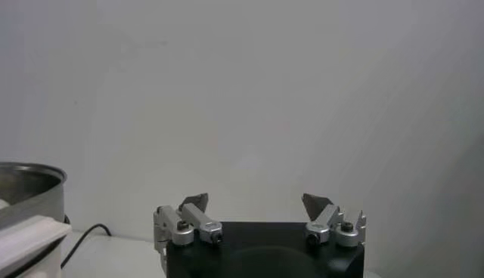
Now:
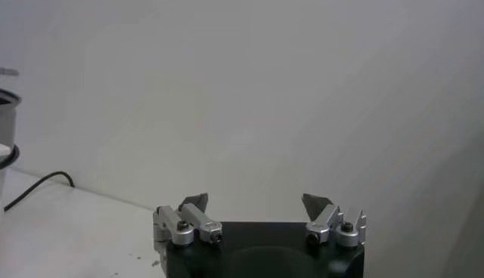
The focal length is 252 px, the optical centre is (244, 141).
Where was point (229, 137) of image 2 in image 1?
[248, 166]
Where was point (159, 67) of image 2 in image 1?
[173, 113]
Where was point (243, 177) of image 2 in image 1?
[267, 201]
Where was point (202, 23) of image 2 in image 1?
[205, 66]
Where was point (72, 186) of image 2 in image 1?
[109, 235]
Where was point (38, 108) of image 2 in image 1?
[69, 168]
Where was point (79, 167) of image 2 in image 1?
[112, 216]
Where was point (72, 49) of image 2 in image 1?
[91, 110]
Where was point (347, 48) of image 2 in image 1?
[344, 66]
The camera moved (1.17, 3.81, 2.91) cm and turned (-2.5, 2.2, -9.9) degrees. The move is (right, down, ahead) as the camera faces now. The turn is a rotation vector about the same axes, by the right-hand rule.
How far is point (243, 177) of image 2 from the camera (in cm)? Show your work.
Same point in image 1: (267, 201)
Lens distortion: small
With the camera's turn undone = (267, 201) rotated by (2.5, -2.2, 9.9) degrees = (248, 192)
Disparity in y = 192 − 177 = 15 px
Pixels from centre = 192 − 141 = 51 px
Depth = (focal length × move down − pixels from centre × move ahead) / disparity = (252 × 3.81 − 51 × 2.91) / 15 = (960.12 − 148.41) / 15 = 811.71 / 15 = 54.1 cm
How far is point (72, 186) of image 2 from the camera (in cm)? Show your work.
Same point in image 1: (109, 235)
Lens distortion: small
With the camera's turn undone = (109, 235) rotated by (2.5, -2.2, 9.9) degrees = (85, 199)
Disparity in x = 85 − 72 = 13 px
Pixels from centre = 85 − 244 = -159 px
Depth = (focal length × move right − pixels from centre × move ahead) / disparity = (252 × 1.17 − (-159) × 2.91) / 13 = (294.84 − (-462.69)) / 13 = 757.53 / 13 = 58.3 cm
